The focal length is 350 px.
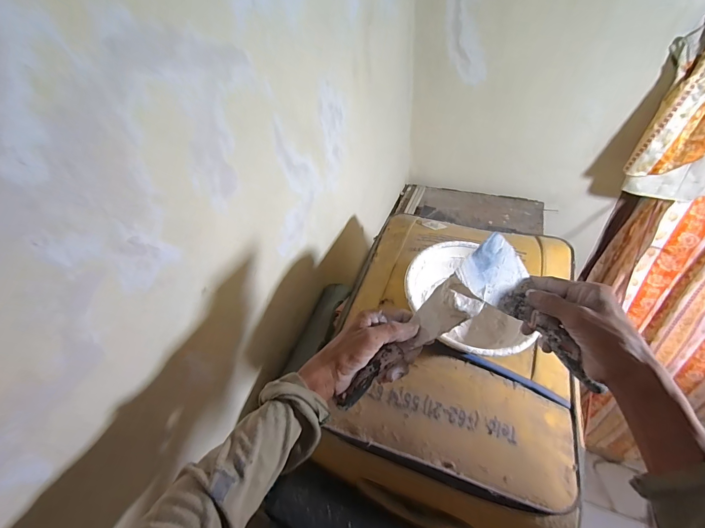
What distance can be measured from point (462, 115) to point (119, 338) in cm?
122.7

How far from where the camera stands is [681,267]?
1255 mm

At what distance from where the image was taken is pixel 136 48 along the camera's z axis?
31.3 centimetres

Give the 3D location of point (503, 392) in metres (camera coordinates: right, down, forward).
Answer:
(0.220, 0.187, 0.505)

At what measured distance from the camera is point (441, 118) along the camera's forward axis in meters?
1.253

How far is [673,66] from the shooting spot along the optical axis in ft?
3.009

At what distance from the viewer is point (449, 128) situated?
1.261 meters

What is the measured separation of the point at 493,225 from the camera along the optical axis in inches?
46.96

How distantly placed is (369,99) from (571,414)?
807 millimetres

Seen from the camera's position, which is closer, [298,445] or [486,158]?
[298,445]

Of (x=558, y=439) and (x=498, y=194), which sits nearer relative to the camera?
(x=558, y=439)

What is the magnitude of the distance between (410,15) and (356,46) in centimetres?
43.2

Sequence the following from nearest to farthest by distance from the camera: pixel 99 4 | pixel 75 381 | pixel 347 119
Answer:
pixel 99 4 → pixel 75 381 → pixel 347 119

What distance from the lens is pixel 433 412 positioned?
19.64 inches

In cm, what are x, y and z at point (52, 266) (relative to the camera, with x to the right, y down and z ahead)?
(-25.4, 0.2, 29.3)

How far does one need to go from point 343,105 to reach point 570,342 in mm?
637

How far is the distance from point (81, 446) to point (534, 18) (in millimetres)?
1366

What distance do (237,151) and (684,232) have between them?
1.493m

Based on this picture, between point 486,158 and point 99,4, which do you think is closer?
point 99,4

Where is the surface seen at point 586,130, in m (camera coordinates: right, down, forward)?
(0.759, -0.433, 1.126)

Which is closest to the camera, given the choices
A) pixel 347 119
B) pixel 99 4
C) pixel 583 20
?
pixel 99 4

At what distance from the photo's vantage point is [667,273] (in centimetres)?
130.4

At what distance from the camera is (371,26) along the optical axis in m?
0.826
